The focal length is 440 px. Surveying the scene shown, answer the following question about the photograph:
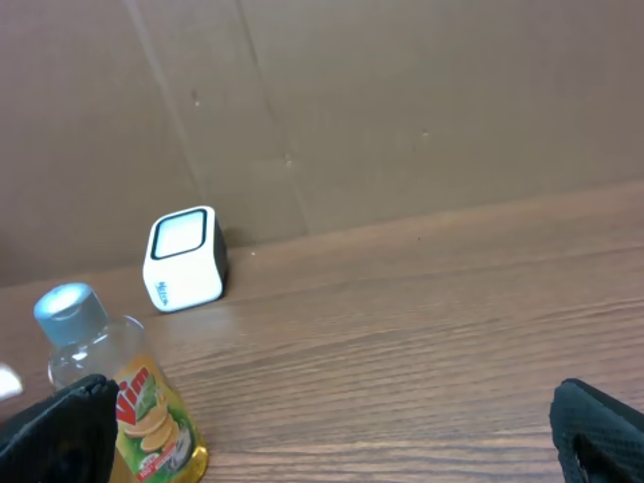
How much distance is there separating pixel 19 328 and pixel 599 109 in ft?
2.703

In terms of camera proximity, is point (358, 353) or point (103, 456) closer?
point (103, 456)

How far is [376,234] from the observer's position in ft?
1.966

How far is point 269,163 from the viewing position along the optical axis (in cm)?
62.3

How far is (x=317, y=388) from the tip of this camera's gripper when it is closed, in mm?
283

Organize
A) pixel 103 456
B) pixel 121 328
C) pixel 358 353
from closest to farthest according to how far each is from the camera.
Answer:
pixel 103 456, pixel 121 328, pixel 358 353

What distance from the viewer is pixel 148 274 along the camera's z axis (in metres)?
0.532

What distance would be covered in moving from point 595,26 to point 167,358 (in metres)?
0.601

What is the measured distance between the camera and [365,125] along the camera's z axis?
1.885ft

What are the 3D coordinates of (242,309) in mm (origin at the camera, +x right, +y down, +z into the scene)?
(-92, 79, 514)

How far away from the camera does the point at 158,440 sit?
286 mm

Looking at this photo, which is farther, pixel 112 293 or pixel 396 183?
pixel 112 293

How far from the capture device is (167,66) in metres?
0.585

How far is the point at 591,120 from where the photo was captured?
0.521m

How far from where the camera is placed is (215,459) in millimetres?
327

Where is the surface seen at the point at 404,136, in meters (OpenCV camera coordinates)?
(0.110, -0.140, 0.571)

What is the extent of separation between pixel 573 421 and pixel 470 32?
0.521 meters

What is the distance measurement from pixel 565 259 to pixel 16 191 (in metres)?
0.804

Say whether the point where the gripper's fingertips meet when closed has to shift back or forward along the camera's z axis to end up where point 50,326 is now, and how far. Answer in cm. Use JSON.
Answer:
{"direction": "forward", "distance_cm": 15.3}

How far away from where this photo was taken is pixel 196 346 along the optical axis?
0.469 meters

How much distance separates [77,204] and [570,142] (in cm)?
73.5

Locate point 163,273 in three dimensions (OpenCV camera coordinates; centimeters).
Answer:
(-18.9, 3.8, 53.0)

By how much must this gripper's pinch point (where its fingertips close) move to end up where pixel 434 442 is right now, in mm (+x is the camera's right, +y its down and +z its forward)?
(71, 100, 193)

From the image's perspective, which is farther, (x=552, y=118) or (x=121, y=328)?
(x=552, y=118)

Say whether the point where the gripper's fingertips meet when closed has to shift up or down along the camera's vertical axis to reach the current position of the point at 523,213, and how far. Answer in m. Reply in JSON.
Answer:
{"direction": "up", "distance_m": 0.069}

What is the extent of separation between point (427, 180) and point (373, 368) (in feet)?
1.026

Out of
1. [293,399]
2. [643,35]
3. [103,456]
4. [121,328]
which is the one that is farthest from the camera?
[643,35]
